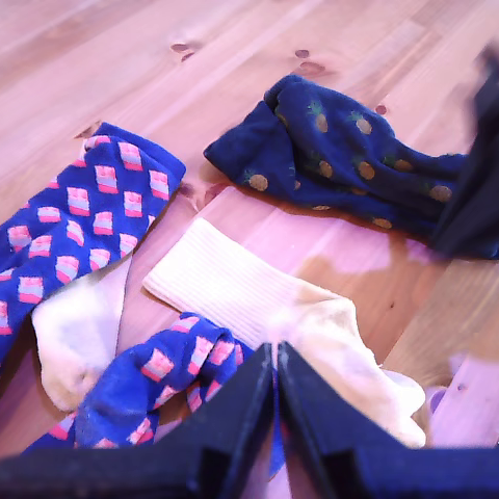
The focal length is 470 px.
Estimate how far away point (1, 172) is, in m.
0.40
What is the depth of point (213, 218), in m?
0.39
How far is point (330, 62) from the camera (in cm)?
49.8
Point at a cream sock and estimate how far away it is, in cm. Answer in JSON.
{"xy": [207, 276], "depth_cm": 35.5}
